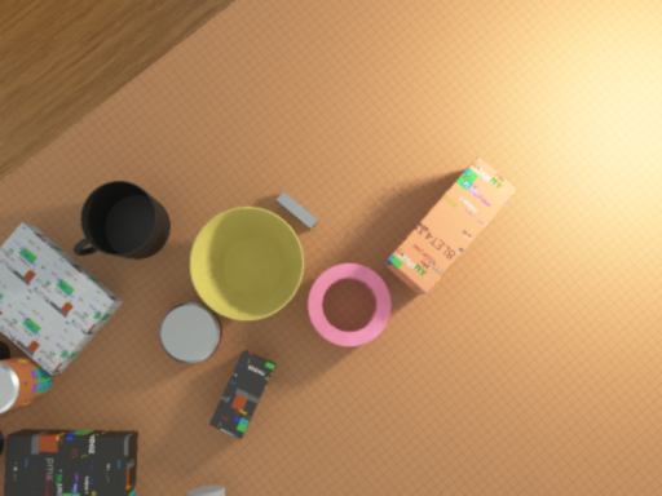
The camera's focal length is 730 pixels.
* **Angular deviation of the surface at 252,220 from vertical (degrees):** 24 degrees
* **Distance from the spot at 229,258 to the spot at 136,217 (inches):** 6 inches
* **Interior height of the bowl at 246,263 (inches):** 3 inches
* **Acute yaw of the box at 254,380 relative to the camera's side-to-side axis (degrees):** 66 degrees
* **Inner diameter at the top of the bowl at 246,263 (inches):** 6 inches
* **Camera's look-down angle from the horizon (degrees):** 85 degrees
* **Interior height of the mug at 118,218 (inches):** 4 inches
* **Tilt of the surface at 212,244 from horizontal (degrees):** 64 degrees
